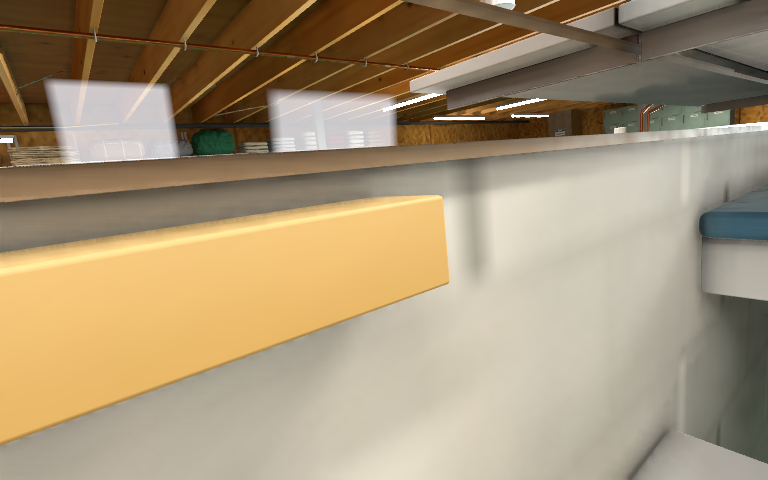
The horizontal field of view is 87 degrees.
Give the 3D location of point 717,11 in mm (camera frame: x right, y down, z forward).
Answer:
(259, -178, 316)

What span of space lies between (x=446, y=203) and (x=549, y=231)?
0.121 meters

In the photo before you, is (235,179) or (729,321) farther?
(729,321)

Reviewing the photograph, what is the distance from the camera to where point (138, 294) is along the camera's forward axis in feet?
0.346

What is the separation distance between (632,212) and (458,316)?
27.3 cm

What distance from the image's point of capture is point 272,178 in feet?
0.583

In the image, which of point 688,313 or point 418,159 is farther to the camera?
point 688,313

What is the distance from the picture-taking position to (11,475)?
130 mm

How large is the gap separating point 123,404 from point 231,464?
0.054 m

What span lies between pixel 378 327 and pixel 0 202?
0.160m

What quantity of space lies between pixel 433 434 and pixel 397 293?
0.454 feet

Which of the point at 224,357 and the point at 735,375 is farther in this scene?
the point at 735,375

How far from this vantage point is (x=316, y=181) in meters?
0.191

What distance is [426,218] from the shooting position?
0.168 m

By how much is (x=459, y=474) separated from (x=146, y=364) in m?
0.235

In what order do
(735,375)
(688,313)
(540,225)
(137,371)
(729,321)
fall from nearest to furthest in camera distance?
(137,371) → (540,225) → (688,313) → (729,321) → (735,375)

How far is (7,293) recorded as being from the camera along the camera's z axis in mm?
90

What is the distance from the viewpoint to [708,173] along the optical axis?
1.880 feet

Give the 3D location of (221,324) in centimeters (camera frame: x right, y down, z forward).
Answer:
(-4.8, 2.5, 11.9)

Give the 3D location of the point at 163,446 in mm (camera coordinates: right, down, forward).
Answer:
(-86, 80, 158)

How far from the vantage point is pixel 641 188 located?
1.410ft

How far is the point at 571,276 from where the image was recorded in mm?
349

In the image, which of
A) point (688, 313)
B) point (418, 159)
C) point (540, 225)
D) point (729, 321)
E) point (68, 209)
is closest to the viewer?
point (68, 209)
